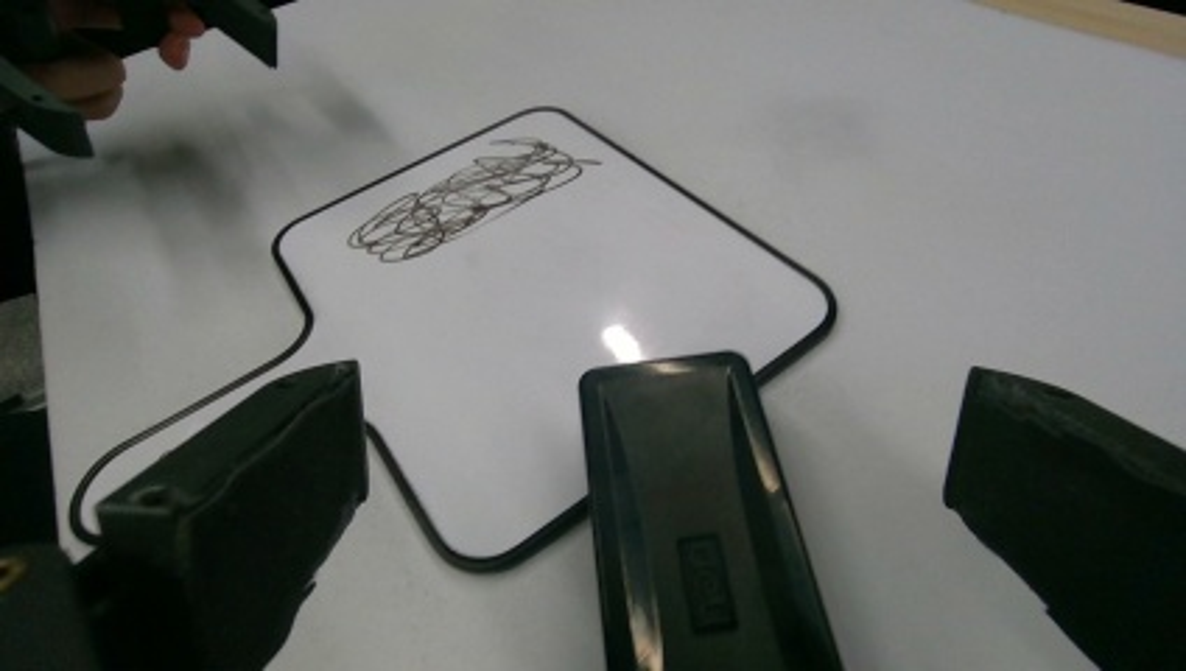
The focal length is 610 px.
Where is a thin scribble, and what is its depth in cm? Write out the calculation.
Location: (490, 188)
Endpoints: (357, 248), (558, 149)
Size in the image = sqrt((558 - 357)^2 + (248 - 149)^2) = 224 px
True size: about 10.5 cm
Distance = focal length * true size / size in the image = 610 * 10.5 / 224 = 28.6 cm
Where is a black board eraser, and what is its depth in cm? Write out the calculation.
Location: (709, 594)
Endpoints: (595, 531), (792, 509)
Size in the image = sqrt((792 - 595)^2 + (531 - 509)^2) = 198 px
True size: about 4.6 cm
Distance = focal length * true size / size in the image = 610 * 4.6 / 198 = 14.2 cm
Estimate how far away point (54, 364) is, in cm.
24.8
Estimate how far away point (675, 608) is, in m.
0.130
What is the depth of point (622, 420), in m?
0.160
